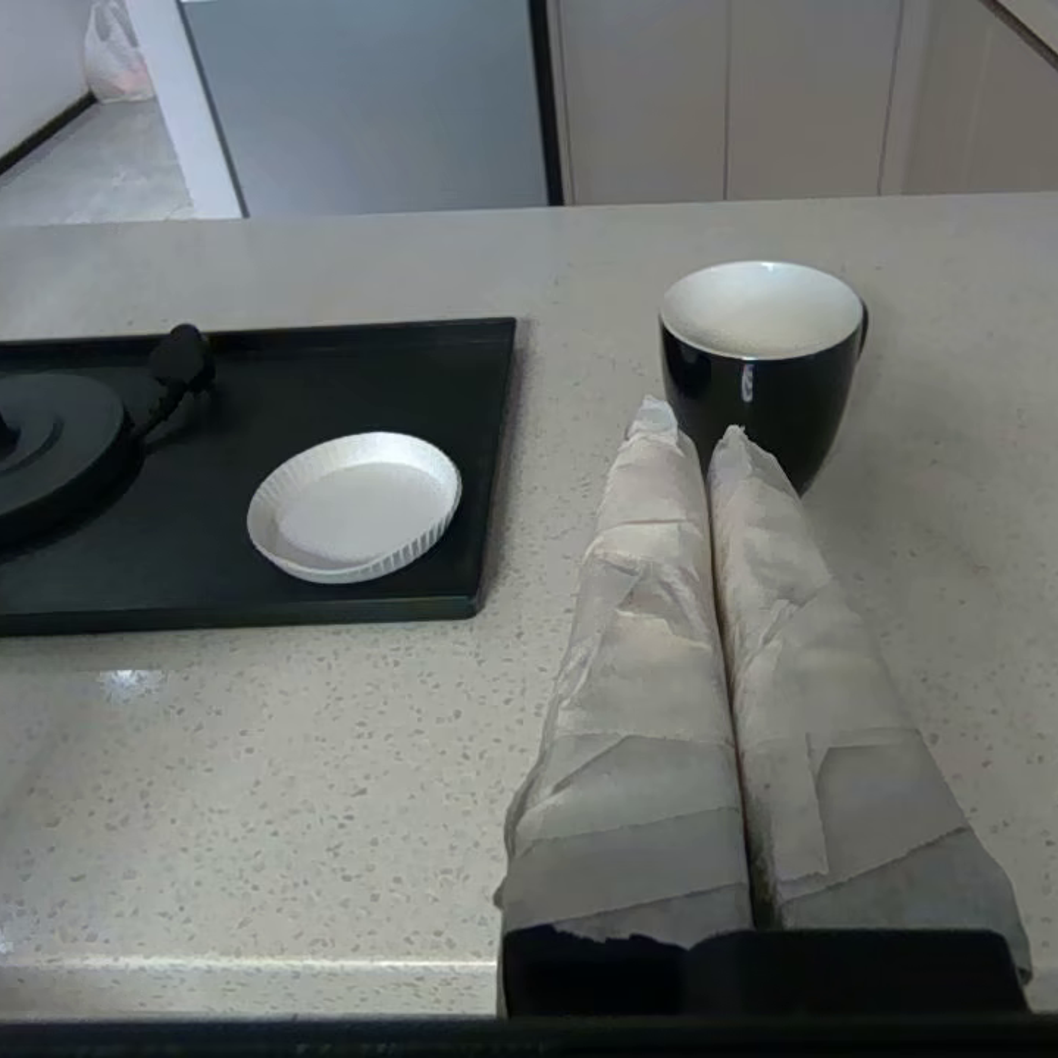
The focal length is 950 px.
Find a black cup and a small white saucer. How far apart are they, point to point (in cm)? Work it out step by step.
Black cup: at (764, 321), depth ≈ 44.7 cm
Small white saucer: at (353, 509), depth ≈ 44.2 cm
Difference across the image ≈ 21.2 cm
Depth difference = 44.7 - 44.2 = 0.5 cm
Straight-line distance = √(difference across the image² + depth difference²) = √(21.2² + 0.5²) = 21.2 cm
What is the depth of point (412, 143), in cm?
162.4
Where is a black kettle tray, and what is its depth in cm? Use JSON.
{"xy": [150, 567], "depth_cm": 42.4}
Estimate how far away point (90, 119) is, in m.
3.657
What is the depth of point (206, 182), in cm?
167.4
